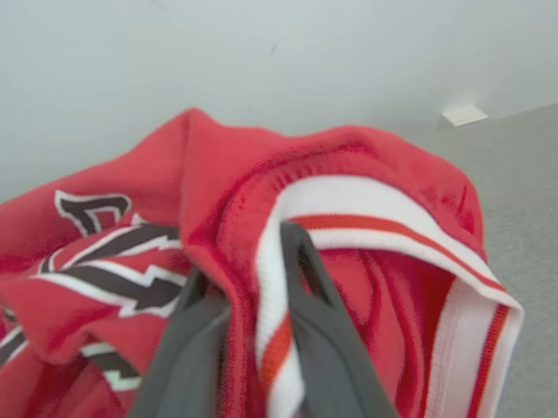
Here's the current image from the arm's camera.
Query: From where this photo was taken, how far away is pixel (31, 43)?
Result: Somewhere near 46.8 centimeters.
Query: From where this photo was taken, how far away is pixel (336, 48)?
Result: Somewhere near 66.2 centimeters.
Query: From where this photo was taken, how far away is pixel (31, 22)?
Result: Somewhere near 45.3 centimeters.
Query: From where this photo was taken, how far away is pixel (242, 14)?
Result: Somewhere near 55.5 centimeters.
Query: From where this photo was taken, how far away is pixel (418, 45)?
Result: Somewhere near 73.2 centimeters.
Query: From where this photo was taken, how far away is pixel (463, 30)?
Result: Somewhere near 75.4 centimeters.
